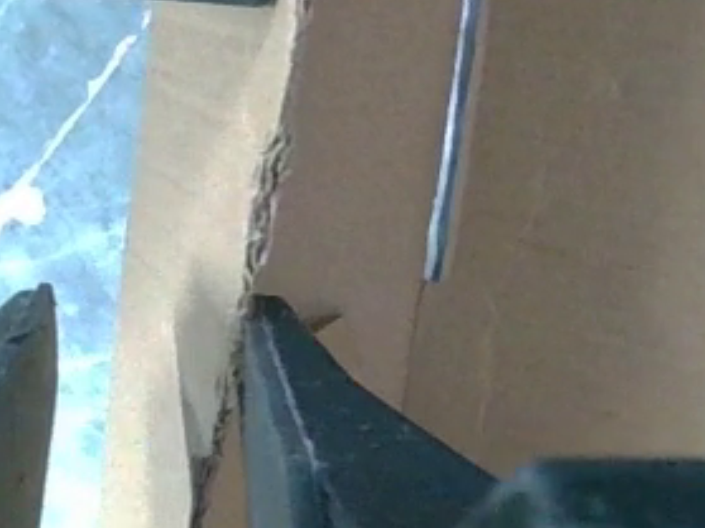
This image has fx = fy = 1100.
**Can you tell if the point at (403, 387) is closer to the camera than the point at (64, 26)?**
Yep

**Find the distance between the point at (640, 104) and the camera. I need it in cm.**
Approximately 20 centimeters.

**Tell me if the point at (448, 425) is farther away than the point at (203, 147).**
Yep

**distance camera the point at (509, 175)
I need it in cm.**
I'd say 21 centimeters.

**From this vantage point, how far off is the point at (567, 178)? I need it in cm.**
It's roughly 20 centimeters from the lens.

